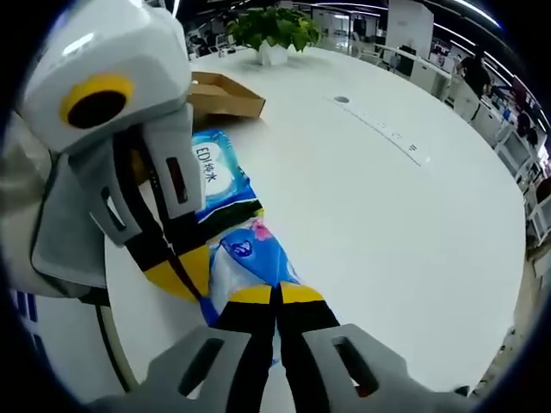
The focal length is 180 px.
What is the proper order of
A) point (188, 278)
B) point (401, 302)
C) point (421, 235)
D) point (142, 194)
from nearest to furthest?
point (188, 278) < point (401, 302) < point (421, 235) < point (142, 194)

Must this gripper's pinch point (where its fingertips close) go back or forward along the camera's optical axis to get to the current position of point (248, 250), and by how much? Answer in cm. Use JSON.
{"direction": "forward", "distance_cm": 2.2}

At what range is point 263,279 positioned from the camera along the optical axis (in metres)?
0.13

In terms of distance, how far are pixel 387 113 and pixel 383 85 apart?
248 mm

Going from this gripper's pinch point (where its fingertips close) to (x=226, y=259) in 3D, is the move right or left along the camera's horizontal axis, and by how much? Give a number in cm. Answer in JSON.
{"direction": "left", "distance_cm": 5.3}

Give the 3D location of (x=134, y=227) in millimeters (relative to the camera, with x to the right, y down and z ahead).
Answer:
(-79, 14, 78)

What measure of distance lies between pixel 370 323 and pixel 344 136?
29.1 cm

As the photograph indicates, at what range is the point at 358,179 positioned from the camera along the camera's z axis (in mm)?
240

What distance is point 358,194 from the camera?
22.6 cm

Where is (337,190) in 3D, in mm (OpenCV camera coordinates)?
(81, -17, 233)

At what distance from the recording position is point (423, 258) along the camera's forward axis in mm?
167

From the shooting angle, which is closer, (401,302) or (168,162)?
(168,162)

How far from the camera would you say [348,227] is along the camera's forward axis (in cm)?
20.3

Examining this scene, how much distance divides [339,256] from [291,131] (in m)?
0.23

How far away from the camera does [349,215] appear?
0.695 feet

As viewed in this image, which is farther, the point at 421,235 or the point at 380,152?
the point at 380,152

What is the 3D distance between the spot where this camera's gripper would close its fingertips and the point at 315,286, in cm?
6.1

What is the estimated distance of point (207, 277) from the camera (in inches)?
4.32

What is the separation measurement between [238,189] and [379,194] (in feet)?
0.61

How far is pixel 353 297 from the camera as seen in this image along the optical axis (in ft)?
0.52

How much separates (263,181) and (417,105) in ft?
1.85

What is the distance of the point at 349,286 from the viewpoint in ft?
0.55

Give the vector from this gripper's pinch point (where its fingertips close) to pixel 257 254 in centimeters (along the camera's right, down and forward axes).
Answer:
(-2.7, -1.3, 1.9)

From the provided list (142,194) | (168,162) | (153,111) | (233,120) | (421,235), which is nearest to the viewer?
(153,111)

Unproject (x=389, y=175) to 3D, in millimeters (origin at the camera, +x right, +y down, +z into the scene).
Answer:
(175, -42, 240)

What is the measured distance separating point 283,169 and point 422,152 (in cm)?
28.6

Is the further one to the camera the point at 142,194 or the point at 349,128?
the point at 349,128
